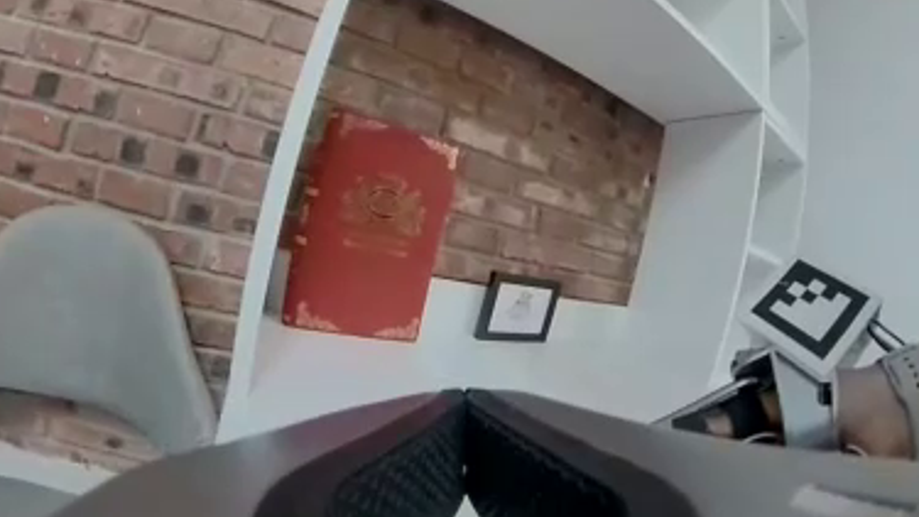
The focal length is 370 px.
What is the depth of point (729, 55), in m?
0.642
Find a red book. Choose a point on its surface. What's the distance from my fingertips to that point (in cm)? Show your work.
Where the fingertips would meet: pixel (495, 383), depth ≈ 11.0 cm
Red book: pixel (381, 194), depth ≈ 45.4 cm
Ahead = object depth - fingertip depth = 45.4 - 11.0 = 34.4 cm
Right of the fingertips ≈ -11.9 cm
Down from the fingertips ≈ -7.7 cm
Distance = √(ahead² + right² + down²) = √(34.4² + (-11.9)² + (-7.7)²) = 37.2 cm
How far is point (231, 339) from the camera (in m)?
0.494
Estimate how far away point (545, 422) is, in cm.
8.4
